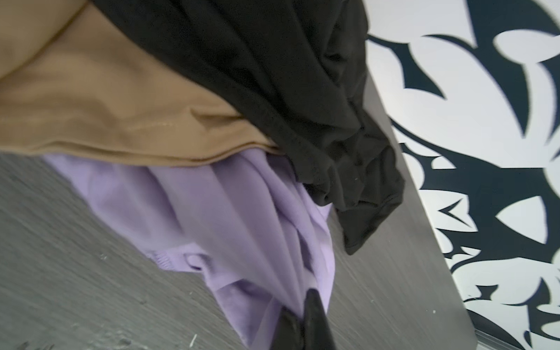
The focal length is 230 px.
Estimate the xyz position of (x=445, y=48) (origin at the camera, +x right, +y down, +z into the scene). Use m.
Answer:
(0.212, -0.152, 0.280)

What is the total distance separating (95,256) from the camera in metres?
0.17

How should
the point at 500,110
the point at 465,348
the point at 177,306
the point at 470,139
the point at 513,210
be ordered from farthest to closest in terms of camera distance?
the point at 465,348
the point at 513,210
the point at 470,139
the point at 500,110
the point at 177,306

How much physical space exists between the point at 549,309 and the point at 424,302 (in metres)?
0.30

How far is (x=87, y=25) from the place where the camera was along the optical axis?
123 millimetres

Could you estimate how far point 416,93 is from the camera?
1.120 ft

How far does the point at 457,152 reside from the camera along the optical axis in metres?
0.36

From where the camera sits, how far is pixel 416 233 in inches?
17.45

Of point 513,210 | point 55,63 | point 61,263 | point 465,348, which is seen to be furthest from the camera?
point 465,348

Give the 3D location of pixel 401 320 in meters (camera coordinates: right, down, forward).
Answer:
(0.228, 0.253, 0.422)

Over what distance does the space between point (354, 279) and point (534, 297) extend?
49.5 cm

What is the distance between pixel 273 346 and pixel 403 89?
387 millimetres

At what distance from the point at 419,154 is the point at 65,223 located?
473 millimetres

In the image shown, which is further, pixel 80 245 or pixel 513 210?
pixel 513 210

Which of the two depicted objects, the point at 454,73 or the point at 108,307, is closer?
the point at 108,307

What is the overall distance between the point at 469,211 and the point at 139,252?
1.762ft

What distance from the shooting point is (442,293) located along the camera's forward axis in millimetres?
528

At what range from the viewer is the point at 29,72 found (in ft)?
0.39

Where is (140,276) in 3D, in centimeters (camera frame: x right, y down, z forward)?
(-10.5, 7.2, 19.0)

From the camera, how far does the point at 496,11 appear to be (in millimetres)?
229

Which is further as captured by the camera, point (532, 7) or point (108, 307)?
point (532, 7)

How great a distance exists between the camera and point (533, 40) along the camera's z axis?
22.4 centimetres

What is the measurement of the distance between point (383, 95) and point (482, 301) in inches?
25.13
